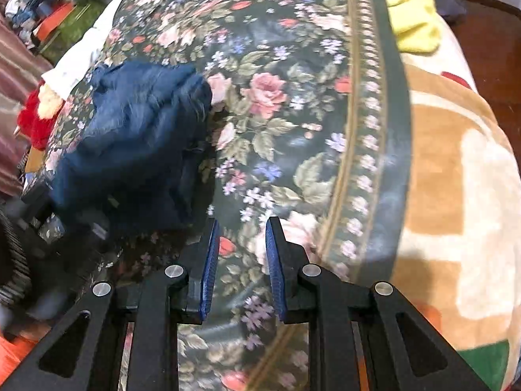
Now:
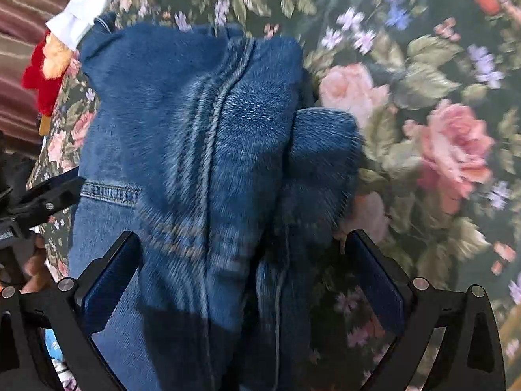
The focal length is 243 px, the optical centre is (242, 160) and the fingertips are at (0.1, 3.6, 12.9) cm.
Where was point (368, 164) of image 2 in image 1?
[228, 114]
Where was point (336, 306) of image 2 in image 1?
[216, 174]
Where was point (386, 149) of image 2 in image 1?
[235, 105]
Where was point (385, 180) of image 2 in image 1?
[235, 116]
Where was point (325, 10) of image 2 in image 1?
[208, 54]
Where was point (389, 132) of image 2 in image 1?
[235, 97]
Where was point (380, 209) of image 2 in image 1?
[231, 127]
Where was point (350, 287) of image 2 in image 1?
[221, 163]
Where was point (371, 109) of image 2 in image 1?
[225, 90]
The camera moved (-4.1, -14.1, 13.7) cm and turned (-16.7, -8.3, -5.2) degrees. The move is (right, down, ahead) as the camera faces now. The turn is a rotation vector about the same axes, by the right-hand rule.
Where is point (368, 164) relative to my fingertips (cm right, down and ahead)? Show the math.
Same point in image 1: (228, 114)
Lens distortion: large, but it has little effect on this depth
Corrected for the turn = (228, 114) rotated by (16.7, 8.3, 5.2) degrees = (272, 34)
Disparity in y = 34 − 164 = -130 px
Pixels from centre = 34 − 160 = -126 px
Depth = (focal length × move down − pixels from centre × move ahead) ÷ disparity = (243 × (-14.1) − (-126) × 13.7) ÷ (-130) = (-3426.3 − (-1726.2)) ÷ (-130) = -1700.1 ÷ (-130) = 13.1 cm
Right of the camera ≈ 7.6 cm
Down from the camera ≈ 0.2 cm
Offset = (right, down, depth) − fingertips = (7.6, 0.2, 13.1) − (0.1, 3.6, 12.9) = (7.5, -3.4, 0.2) cm
Is that point where the fingertips would close? no
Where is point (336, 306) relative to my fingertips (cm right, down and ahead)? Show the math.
Same point in image 1: (216, 174)
Lens distortion: too large to triangulate
Depth by eye ≈ 11.1 cm
Right of the camera ≈ 5.3 cm
Down from the camera ≈ 8.2 cm
Offset = (right, down, depth) − fingertips = (5.3, 8.2, 11.1) − (0.1, 3.6, 12.9) = (5.2, 4.6, -1.8) cm
Is that point where the fingertips would close? no
